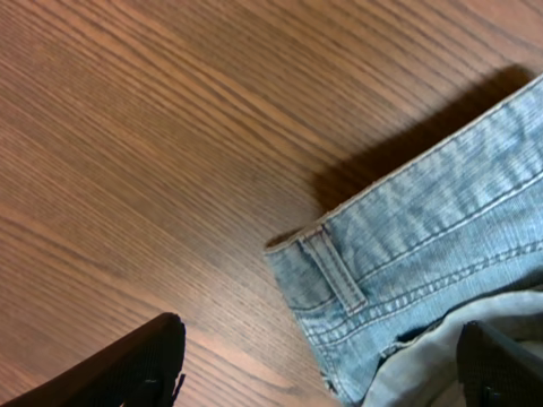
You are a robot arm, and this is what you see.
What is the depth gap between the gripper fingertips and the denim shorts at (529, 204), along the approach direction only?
8.2cm
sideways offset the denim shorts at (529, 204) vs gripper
Right 9.6cm
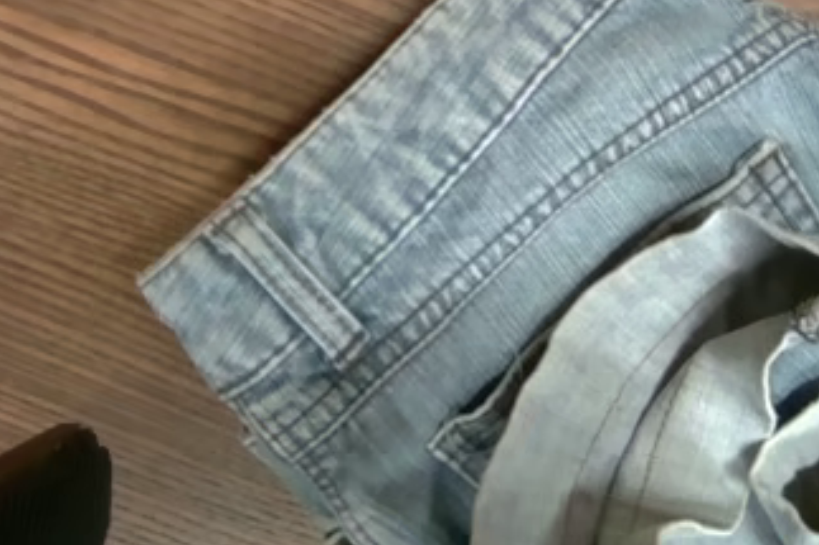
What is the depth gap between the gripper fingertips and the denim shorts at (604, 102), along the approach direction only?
14.2cm
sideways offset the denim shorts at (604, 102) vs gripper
Right 2.9cm
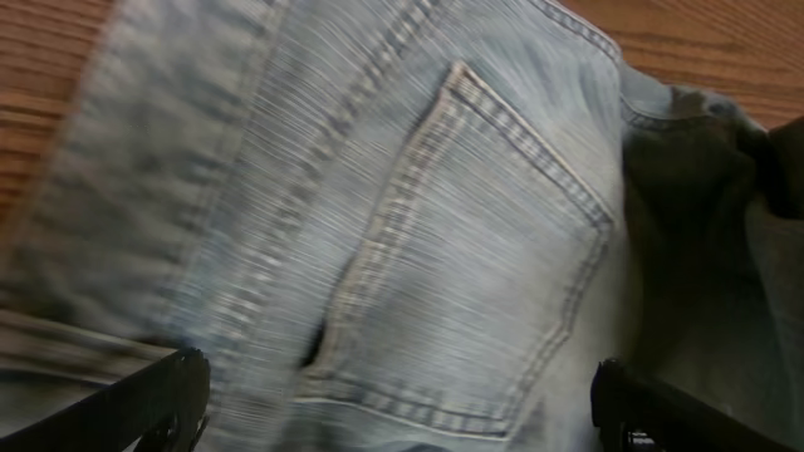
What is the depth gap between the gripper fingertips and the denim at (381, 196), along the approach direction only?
8.9cm
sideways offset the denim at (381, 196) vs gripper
Left 0.9cm
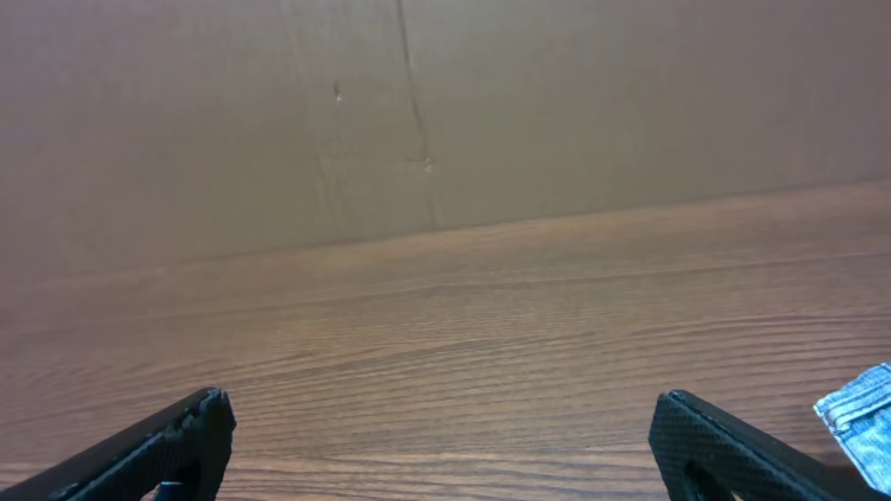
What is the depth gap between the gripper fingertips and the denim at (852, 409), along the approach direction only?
9.0cm
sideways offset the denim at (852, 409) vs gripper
Right 19.3cm
